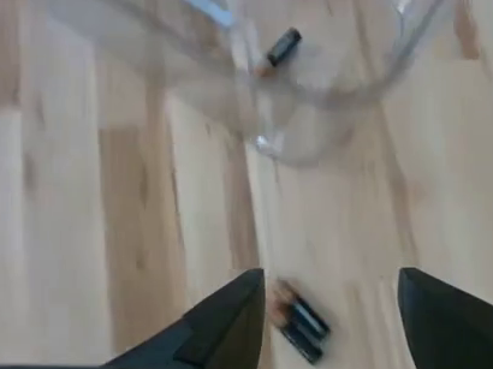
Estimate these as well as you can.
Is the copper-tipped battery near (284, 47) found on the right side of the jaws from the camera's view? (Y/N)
N.
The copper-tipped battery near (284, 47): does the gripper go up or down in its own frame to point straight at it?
Up.
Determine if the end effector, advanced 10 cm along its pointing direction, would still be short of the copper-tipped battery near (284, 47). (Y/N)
Y.
